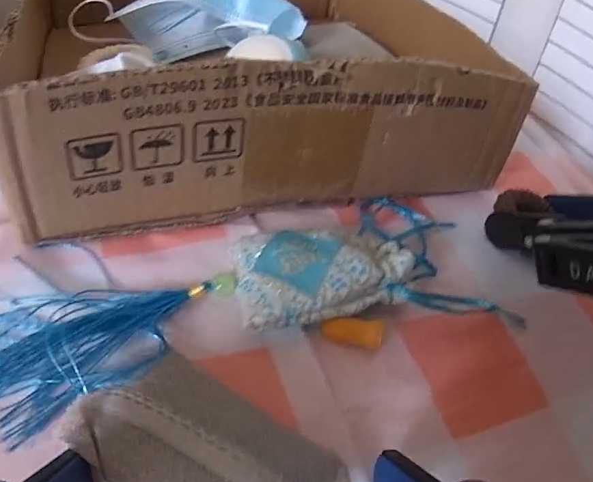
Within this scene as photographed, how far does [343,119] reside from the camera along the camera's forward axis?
21.3 cm

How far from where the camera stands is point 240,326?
0.624ft

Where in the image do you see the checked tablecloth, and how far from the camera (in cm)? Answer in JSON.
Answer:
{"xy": [478, 355], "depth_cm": 20.3}

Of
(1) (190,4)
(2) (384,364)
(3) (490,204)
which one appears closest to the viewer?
(2) (384,364)

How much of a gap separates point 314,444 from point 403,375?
0.174 feet

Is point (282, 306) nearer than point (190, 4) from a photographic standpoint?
Yes

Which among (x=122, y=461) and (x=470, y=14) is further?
(x=470, y=14)

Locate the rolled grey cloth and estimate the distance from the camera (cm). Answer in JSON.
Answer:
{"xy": [212, 478], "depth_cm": 12.4}

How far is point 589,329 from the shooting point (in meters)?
0.227

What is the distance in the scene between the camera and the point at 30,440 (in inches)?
5.62

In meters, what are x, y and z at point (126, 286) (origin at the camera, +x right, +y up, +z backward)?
(-0.068, -0.017, -0.196)

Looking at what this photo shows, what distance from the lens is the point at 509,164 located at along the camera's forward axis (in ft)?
1.050

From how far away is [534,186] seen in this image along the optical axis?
1.007 ft

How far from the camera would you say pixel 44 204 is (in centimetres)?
18.7

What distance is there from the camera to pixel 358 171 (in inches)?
9.38

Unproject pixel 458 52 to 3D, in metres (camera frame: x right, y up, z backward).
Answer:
(0.102, 0.120, -0.291)

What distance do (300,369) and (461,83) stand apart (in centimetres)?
14.6

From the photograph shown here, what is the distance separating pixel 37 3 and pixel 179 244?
0.714ft

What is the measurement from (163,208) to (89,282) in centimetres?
4.5

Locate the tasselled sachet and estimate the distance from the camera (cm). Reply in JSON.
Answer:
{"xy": [308, 277], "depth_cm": 18.7}
